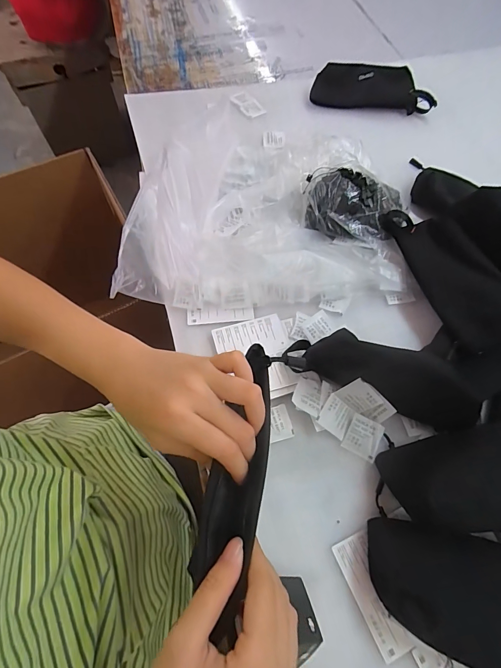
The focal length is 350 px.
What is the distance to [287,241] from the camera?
47.2cm

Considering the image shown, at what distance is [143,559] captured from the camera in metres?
0.304

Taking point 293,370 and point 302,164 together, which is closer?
point 293,370

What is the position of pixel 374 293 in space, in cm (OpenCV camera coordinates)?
(17.2, -5.6, 48.2)

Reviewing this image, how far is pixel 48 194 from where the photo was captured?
96.9 cm

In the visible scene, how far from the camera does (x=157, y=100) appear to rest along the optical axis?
72.4cm

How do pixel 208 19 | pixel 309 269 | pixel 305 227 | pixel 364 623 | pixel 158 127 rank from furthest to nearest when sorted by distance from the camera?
pixel 208 19, pixel 158 127, pixel 305 227, pixel 309 269, pixel 364 623

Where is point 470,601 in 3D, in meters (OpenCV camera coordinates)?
(0.186, 0.227, 0.295)

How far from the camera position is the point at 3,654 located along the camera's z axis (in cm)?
20.2

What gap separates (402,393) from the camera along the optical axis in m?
0.372

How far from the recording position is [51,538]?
25.8cm

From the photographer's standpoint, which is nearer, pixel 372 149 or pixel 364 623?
pixel 364 623

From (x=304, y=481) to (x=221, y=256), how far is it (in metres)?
0.281

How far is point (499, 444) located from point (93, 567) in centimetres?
36.8

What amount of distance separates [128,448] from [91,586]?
0.147 metres

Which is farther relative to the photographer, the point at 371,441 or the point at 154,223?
the point at 154,223

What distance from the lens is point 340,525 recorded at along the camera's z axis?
361mm

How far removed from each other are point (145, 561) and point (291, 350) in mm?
266

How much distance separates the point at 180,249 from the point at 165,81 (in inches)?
19.93

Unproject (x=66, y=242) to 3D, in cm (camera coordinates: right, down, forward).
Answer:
(-58.4, -28.9, 110.2)

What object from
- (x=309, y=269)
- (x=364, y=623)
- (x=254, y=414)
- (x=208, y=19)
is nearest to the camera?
(x=254, y=414)

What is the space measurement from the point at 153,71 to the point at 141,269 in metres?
0.568

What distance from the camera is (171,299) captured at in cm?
45.7
